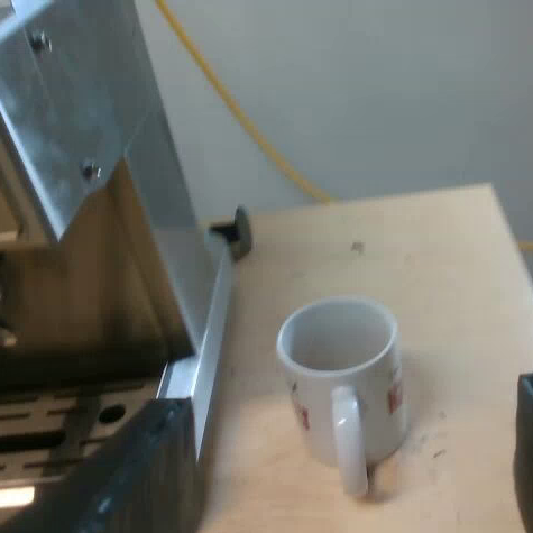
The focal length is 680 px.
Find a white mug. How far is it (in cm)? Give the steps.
Pixel: (338, 347)
Edges: (332, 297), (356, 495)
Size in pixels = sqrt((356 - 332)^2 + (495 - 297)^2) = 199 px
Physical size ≈ 13.5 cm
Depth = focal length * physical size / size in pixels = 680 * 13.5 / 199 = 46.1 cm
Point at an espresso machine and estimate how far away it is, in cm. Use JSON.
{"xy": [101, 283], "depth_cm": 48.2}
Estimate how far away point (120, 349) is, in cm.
51.6
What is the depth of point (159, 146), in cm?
51.5
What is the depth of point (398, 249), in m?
0.701
